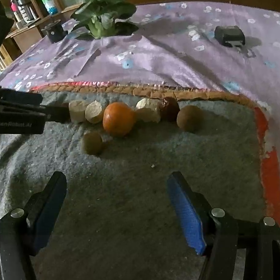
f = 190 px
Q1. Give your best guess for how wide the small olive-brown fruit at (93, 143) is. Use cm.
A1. 2.3 centimetres

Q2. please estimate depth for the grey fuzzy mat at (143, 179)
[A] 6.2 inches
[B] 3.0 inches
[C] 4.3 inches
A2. [A] 6.2 inches

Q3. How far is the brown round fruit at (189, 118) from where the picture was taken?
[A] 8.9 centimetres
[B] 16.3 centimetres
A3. [B] 16.3 centimetres

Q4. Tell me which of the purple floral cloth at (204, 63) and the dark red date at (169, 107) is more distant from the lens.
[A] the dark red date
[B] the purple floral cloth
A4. [B] the purple floral cloth

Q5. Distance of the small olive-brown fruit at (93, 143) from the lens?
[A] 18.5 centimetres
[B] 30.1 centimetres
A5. [A] 18.5 centimetres

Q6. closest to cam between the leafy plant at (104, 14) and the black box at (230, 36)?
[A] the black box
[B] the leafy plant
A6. [A] the black box

